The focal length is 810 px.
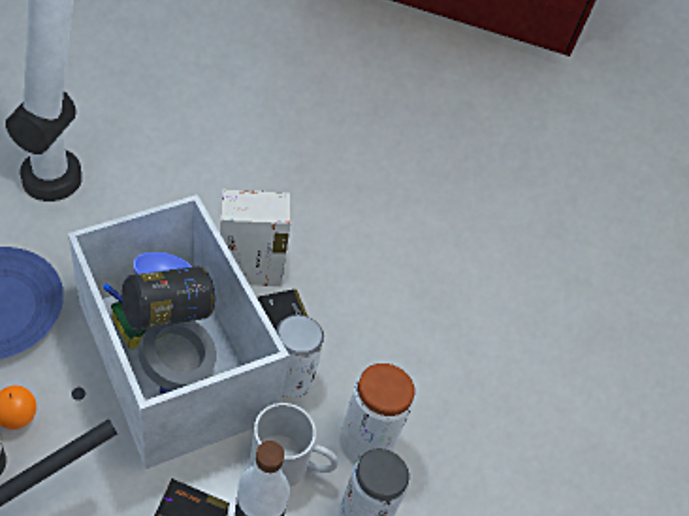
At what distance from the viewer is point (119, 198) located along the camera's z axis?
4.501 feet

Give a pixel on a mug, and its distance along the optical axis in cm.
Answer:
(292, 439), 113.7 cm

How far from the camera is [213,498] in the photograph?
104.1cm

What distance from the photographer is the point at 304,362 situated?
110.7 cm

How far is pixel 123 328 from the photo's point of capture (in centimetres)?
116.2

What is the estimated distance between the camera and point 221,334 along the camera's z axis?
1.228 metres

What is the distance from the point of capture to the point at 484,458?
117.7 centimetres

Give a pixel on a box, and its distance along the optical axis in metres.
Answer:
(256, 232), 1.198 metres

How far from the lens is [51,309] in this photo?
3.895 ft

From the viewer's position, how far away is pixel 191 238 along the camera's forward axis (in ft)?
4.041
